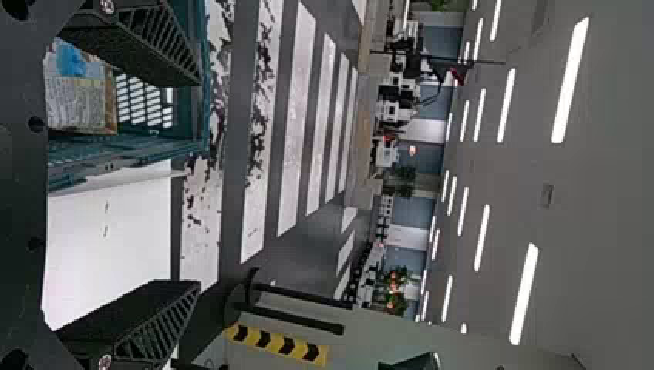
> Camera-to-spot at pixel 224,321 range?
Roughly 2.46 metres.
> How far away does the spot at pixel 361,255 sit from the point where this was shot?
That's 11.54 metres.
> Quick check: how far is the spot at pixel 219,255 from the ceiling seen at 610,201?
About 2.93 metres apart.
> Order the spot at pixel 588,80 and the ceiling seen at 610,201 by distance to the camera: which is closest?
The nearer one is the ceiling seen at 610,201.
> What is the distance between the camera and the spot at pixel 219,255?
I'd say 2.31 metres.
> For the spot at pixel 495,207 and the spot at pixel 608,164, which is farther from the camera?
The spot at pixel 495,207 is more distant.
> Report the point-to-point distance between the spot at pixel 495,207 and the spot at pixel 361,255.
About 6.58 metres.
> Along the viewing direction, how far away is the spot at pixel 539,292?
3.48 metres from the camera.
